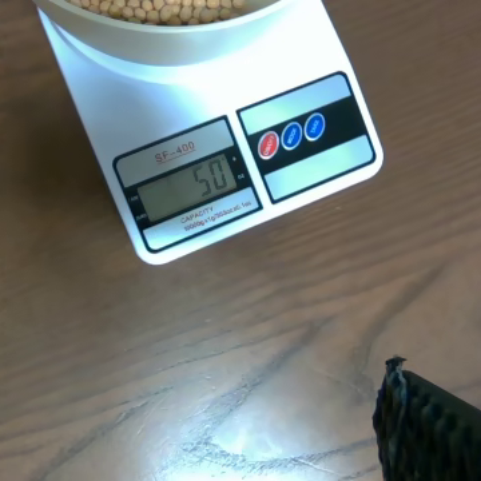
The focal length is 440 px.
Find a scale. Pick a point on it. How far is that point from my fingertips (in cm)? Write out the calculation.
Where the fingertips would meet: pixel (176, 394), depth: about 9.5 cm
Scale: pixel (233, 135), depth: about 23.6 cm
Ahead = object depth - fingertip depth = 23.6 - 9.5 = 14.1 cm
Right of the fingertips: about 2.9 cm
Down from the fingertips: about -9.1 cm
Straight-line distance = sqrt(ahead^2 + right^2 + down^2) = sqrt(14.1^2 + 2.9^2 + (-9.1)^2) = 17.0 cm
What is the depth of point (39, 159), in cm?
24.8
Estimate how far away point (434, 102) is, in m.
0.265
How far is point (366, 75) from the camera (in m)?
0.264
